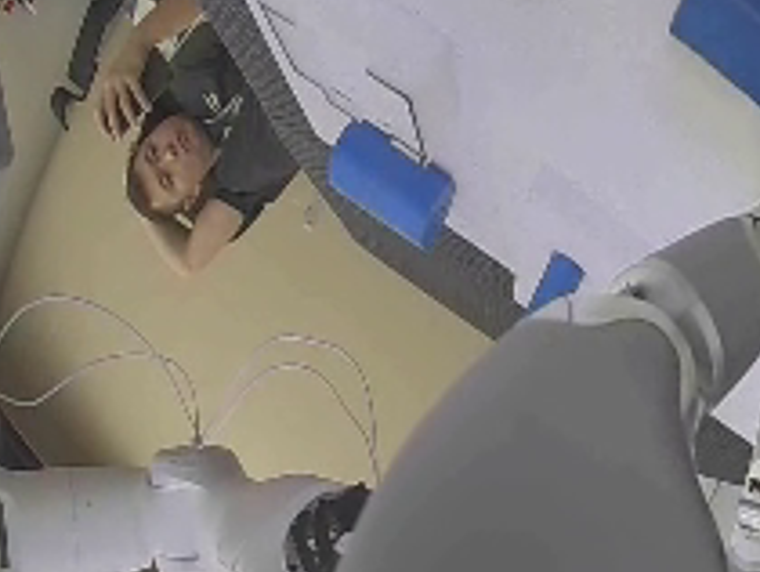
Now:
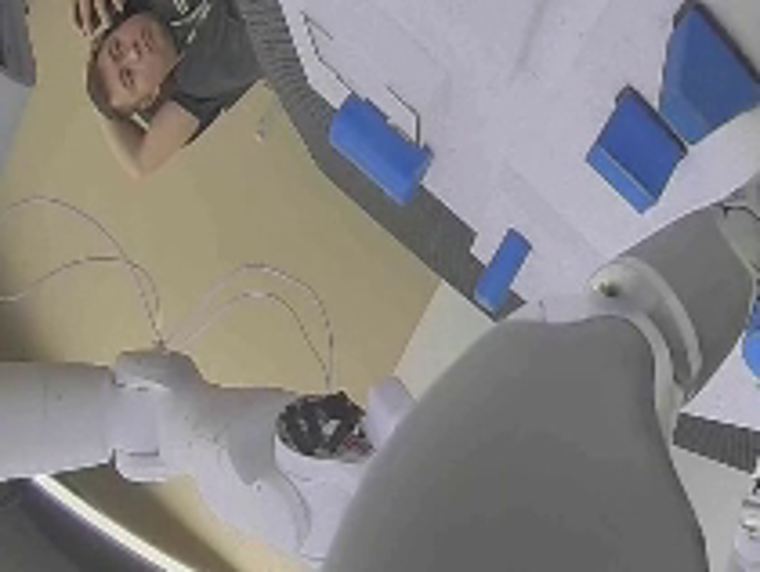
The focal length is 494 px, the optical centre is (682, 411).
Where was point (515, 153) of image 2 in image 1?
[549, 138]
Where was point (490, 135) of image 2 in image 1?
[513, 122]
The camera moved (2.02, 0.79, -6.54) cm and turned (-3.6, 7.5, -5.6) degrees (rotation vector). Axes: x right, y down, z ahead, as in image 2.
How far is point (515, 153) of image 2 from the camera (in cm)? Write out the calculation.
In image 1: (549, 138)
Lens distortion: too large to triangulate
Depth ≈ 19.9 cm
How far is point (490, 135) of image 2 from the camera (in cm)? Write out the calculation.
In image 1: (513, 122)
Lens distortion: too large to triangulate
Depth ≈ 19.9 cm
